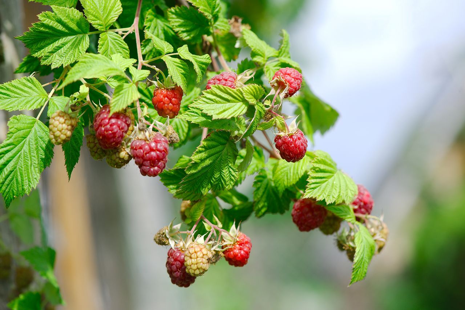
[request] Tell me the distance from the viewpoint to the yellow-green raspberry near (197, 258). Report lengths in mm. Leave out the unit.
[reply] 304
[request] Length of the straight line joining the red raspberry near (110, 127) and the green leaf near (57, 37)? Report lengths in mm. Leave out the unit.
[reply] 72
[request] So how far is pixel (50, 35) from the yellow-green raspberry near (197, 258)? Report lengths in mm. Leave out the unit.
[reply] 142
[request] Depth to the green leaf near (57, 37), please. Report lengths in mm. Leave out the unit.
[reply] 307
[request] Between the red raspberry near (110, 127) and pixel (225, 143), which is further from where the shot was taken?
[reply] pixel (225, 143)
[request] From this vantage point, how far off is pixel (201, 162)? Report lengths in mm. Leave out the unit.
[reply] 309
